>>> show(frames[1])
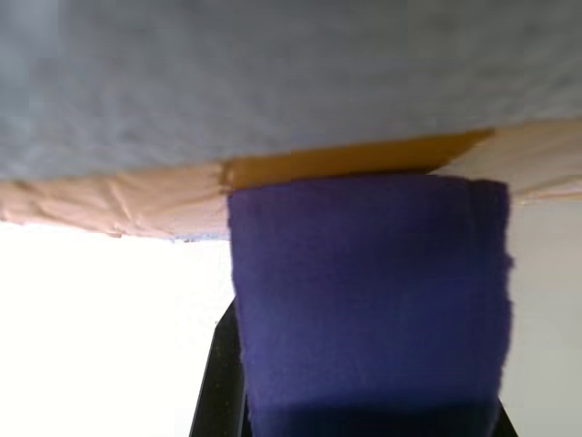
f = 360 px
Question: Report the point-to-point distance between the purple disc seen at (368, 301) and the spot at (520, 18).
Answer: ~3.7cm

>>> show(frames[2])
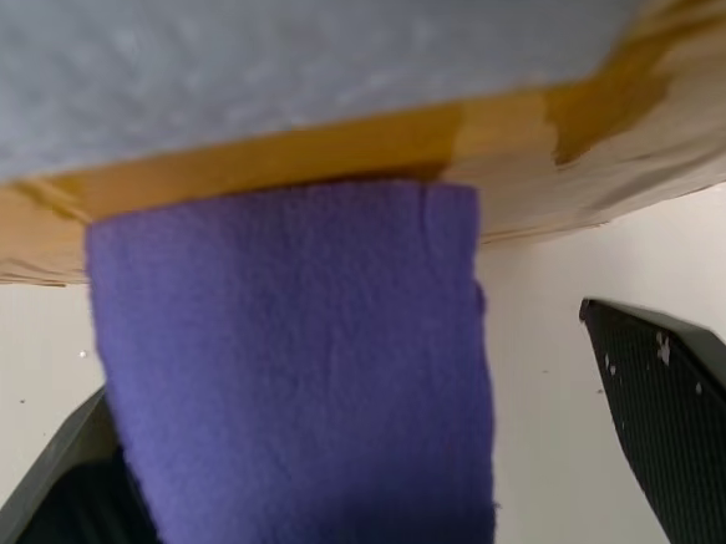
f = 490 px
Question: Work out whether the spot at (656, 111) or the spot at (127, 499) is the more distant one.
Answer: the spot at (127, 499)

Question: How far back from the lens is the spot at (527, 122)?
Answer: ~4.4cm

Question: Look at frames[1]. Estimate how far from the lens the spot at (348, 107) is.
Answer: ~3.6cm

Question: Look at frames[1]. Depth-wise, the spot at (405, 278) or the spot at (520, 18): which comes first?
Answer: the spot at (520, 18)

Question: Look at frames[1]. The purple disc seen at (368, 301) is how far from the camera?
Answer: ~5.1cm

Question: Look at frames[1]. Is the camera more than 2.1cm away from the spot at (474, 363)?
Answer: yes

